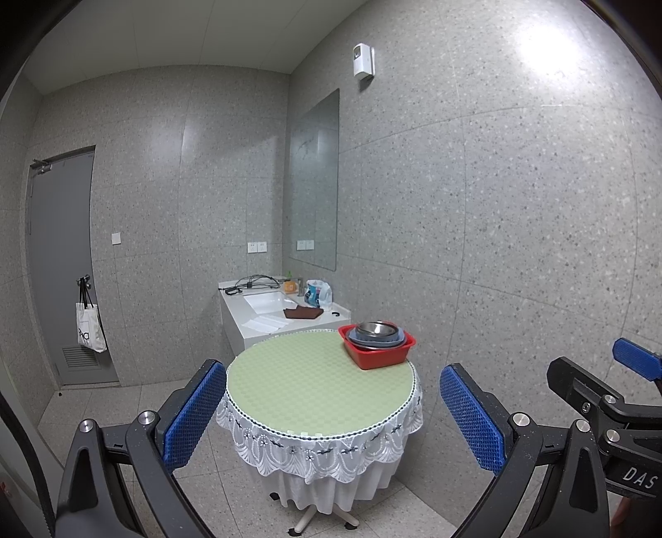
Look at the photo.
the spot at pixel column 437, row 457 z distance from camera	93.3cm
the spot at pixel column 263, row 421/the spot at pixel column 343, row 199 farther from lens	the spot at pixel column 343, row 199
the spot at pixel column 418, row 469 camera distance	104.1cm
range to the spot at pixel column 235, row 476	112.1cm
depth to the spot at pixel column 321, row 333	105.5cm
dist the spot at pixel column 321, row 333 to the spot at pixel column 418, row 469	91.8cm
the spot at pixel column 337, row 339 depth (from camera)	99.9cm
